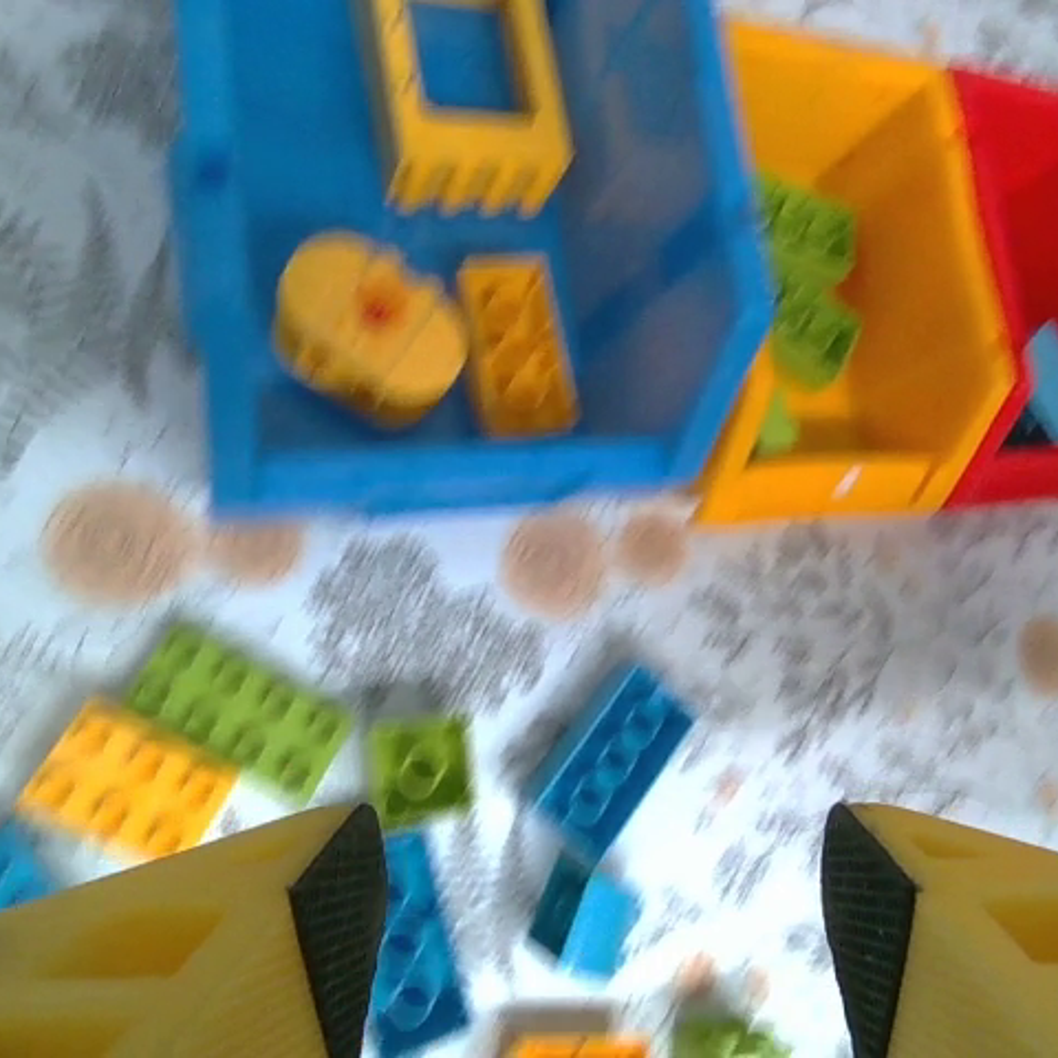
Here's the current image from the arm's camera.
Can I get the width of the blue brick at (596, 776)? (Unit: centimeters) Reply in plain English.
=> I'd estimate 4 cm.
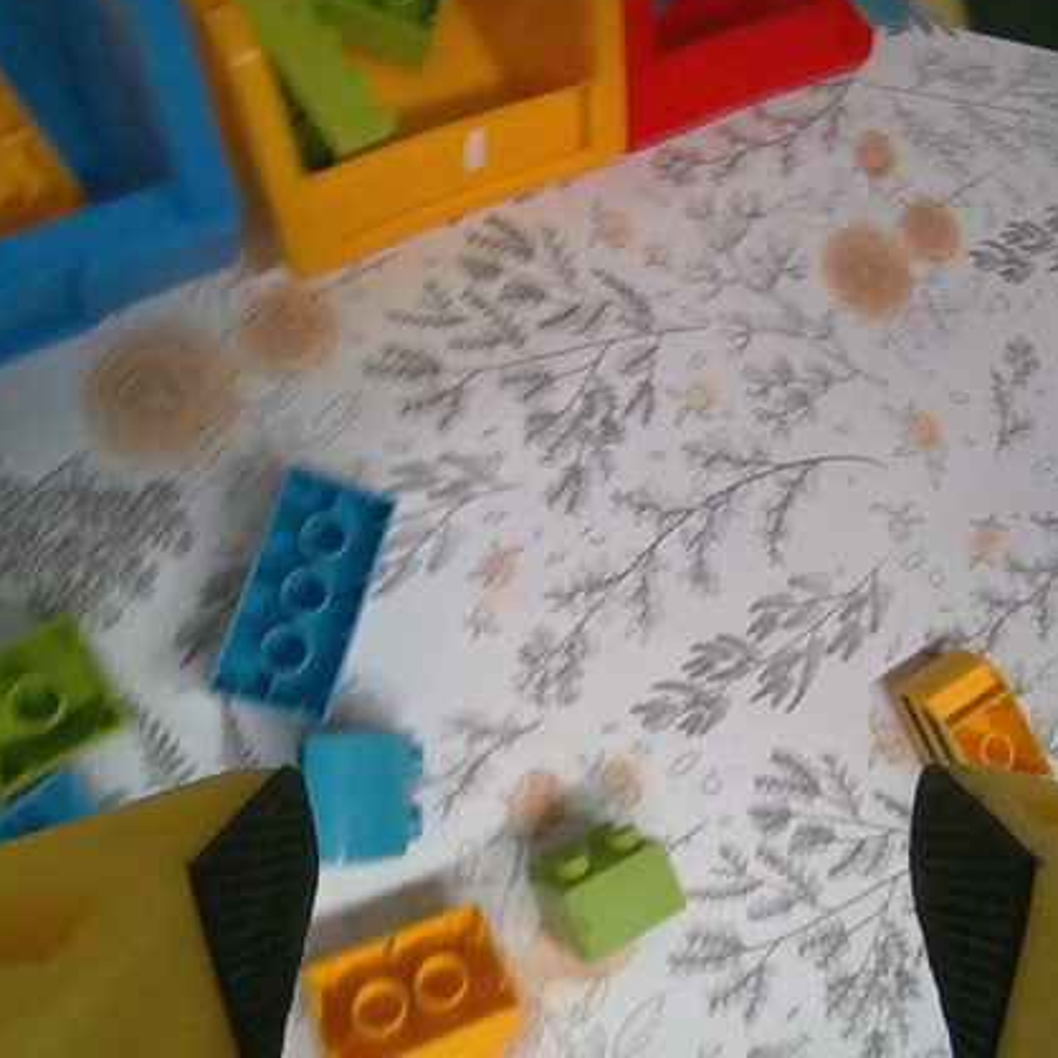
Can I get the width of the light green lego at (603, 892)? (Unit: centimeters) Reply in plain English.
=> I'd estimate 3 cm.
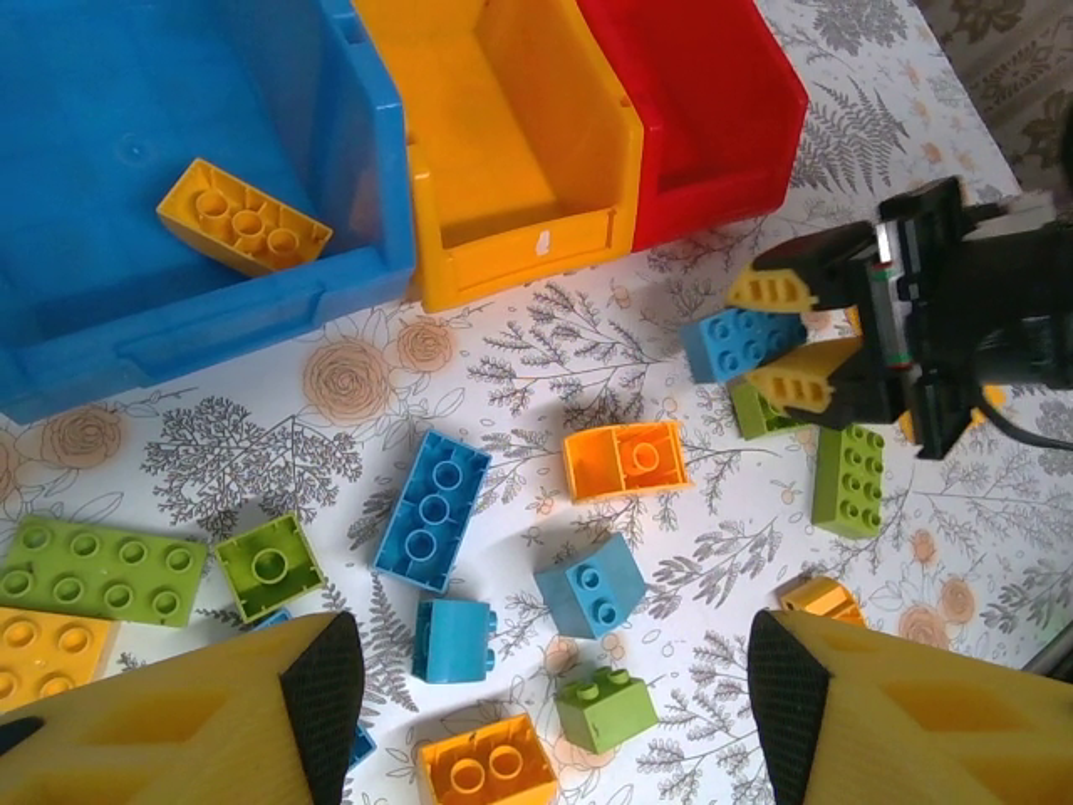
Can I get the width of the small blue brick at (731, 342)? (Unit: centimeters) Reply in plain English.
=> I'd estimate 3 cm.
